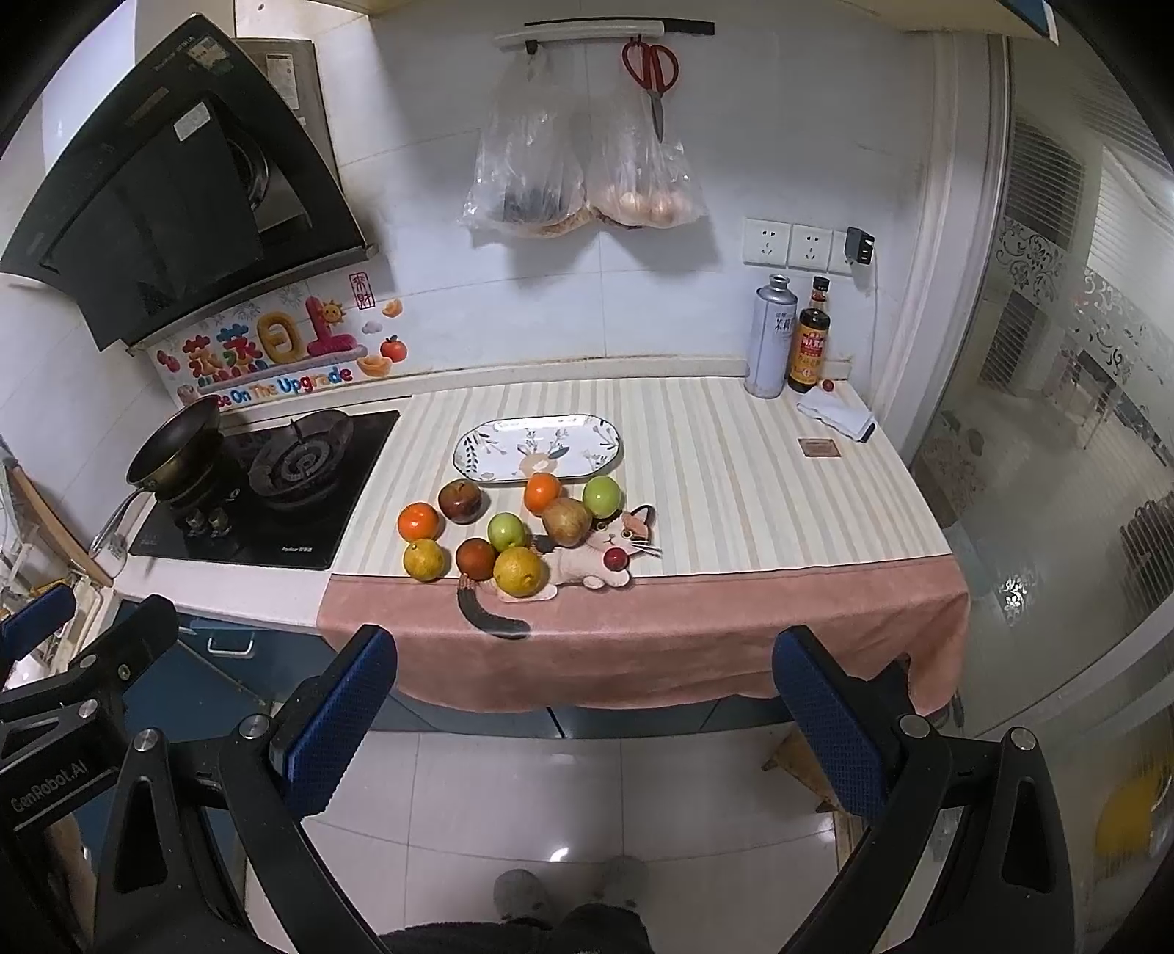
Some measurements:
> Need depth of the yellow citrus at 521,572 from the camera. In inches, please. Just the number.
21.6
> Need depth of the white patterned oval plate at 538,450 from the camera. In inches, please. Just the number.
30.1
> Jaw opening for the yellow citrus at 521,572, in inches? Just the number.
2.7
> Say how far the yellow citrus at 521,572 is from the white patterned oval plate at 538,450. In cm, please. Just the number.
27.8
